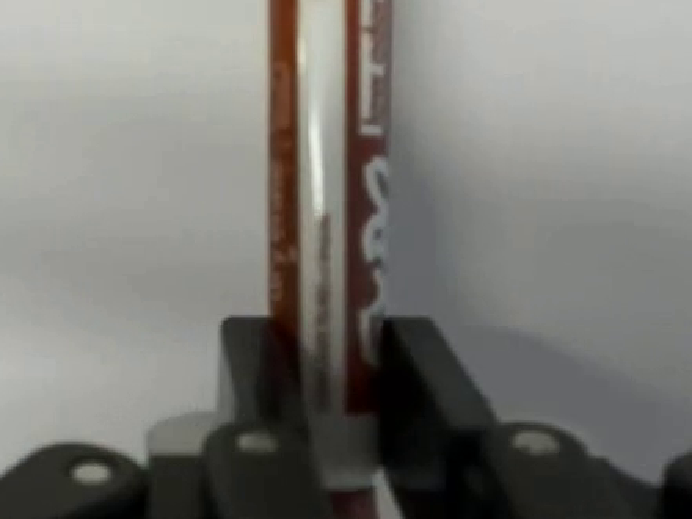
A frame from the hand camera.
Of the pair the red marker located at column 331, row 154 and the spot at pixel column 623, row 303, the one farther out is the spot at pixel column 623, row 303.
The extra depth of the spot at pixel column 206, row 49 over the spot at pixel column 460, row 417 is 0.04 m.
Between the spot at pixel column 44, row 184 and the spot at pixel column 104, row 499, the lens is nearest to the spot at pixel column 104, row 499.
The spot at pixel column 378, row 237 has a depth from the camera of 0.17 m.
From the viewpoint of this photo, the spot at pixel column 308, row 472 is 0.12 m away.
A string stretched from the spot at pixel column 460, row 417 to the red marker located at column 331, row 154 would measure 0.04 m.
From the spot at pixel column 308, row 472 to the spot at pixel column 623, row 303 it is 0.10 m.
